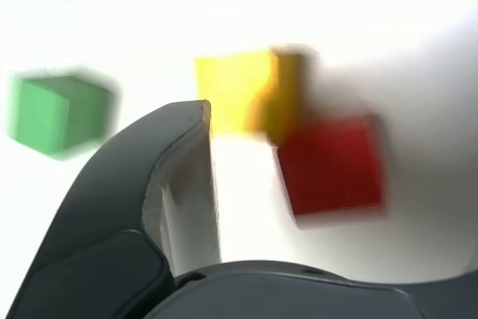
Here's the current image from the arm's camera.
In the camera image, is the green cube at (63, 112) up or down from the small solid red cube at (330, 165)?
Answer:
up
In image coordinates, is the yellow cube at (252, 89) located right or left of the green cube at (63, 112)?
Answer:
right
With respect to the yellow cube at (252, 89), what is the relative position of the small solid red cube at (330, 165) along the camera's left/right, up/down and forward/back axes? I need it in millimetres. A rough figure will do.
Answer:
35 right, 34 down, 2 back
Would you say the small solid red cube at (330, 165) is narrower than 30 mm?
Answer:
No
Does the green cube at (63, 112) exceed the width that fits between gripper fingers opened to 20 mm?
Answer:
Yes
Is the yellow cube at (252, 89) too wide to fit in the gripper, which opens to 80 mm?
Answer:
No
